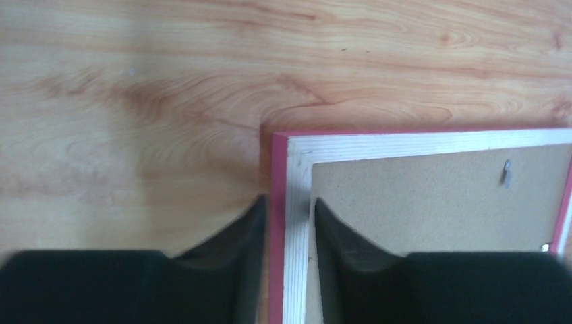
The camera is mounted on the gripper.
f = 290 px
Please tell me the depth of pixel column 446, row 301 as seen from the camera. approximately 3.1 cm
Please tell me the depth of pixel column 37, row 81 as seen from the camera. approximately 10.6 cm
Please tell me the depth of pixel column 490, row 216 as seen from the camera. approximately 24.0 cm
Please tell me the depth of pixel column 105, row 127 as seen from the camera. approximately 11.8 cm
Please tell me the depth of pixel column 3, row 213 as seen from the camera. approximately 10.9 cm
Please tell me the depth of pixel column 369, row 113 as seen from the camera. approximately 17.7 cm
